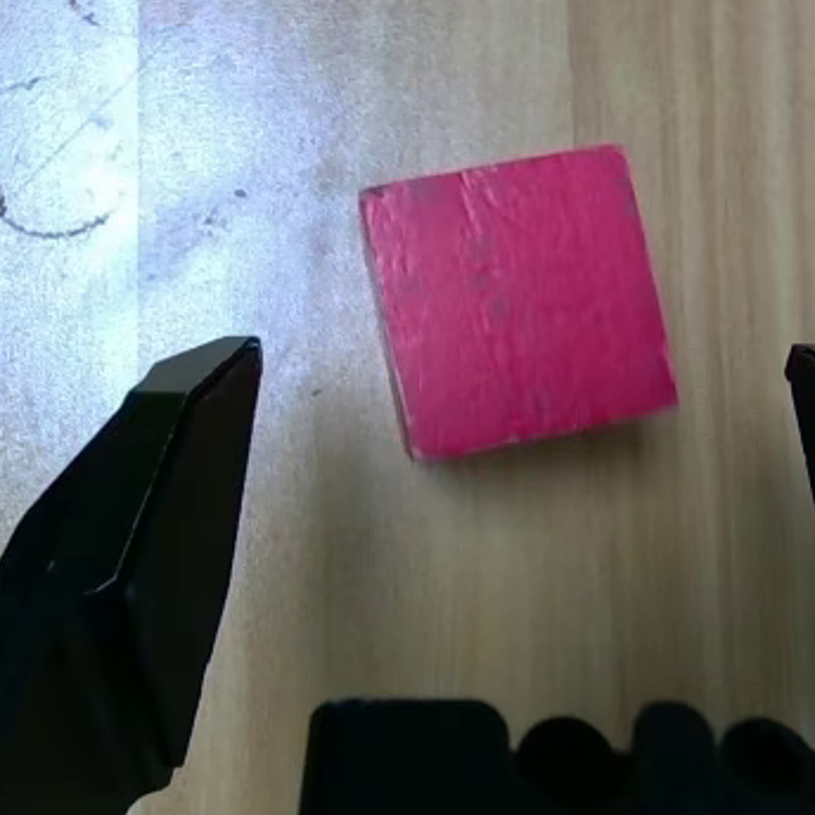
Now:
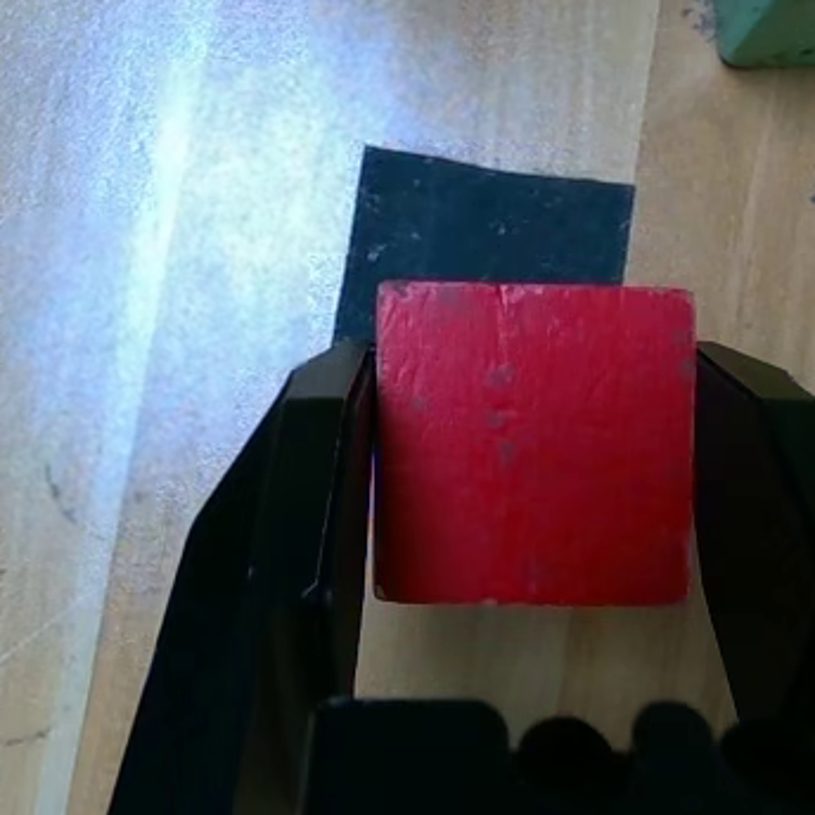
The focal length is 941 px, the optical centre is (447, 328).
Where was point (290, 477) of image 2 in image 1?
on the gripper
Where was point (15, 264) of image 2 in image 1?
out of view
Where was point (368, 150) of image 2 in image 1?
out of view
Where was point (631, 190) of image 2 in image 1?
out of view
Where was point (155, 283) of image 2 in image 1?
out of view
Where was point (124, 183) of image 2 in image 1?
out of view
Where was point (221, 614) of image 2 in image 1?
on the gripper
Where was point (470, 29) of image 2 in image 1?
out of view
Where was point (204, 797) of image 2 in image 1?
on the gripper
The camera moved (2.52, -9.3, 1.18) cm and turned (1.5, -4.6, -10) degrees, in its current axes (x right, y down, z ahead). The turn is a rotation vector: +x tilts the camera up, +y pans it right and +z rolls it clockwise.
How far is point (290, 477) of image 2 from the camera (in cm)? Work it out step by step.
Match in image 1: it moves with the camera, so can't triangulate
Depth by eye ≈ 9.4 cm
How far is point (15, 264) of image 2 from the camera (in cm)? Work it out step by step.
Match in image 1: out of view, so can't triangulate
Depth by eye ≈ 16.7 cm
